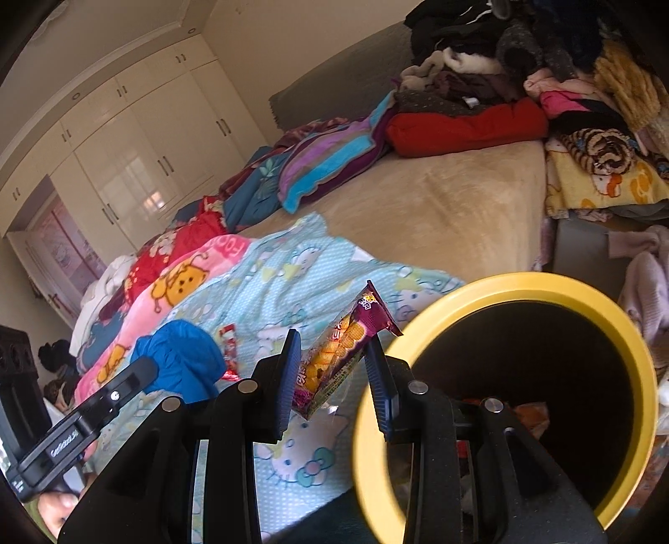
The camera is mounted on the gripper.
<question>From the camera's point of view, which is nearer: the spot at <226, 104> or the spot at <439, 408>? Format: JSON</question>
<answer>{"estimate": "spot at <439, 408>"}</answer>
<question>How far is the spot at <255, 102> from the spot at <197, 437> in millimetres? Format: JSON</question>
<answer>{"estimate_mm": 3170}</answer>
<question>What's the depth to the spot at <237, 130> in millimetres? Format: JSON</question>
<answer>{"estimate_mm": 2539}</answer>
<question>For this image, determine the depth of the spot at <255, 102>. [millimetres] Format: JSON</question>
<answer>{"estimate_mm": 2357}</answer>
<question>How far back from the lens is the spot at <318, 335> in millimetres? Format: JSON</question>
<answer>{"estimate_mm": 328}</answer>
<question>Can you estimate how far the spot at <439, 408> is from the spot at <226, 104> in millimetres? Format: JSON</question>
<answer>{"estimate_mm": 3332}</answer>
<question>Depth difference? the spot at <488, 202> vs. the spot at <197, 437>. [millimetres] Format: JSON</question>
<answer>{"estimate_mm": 323}</answer>
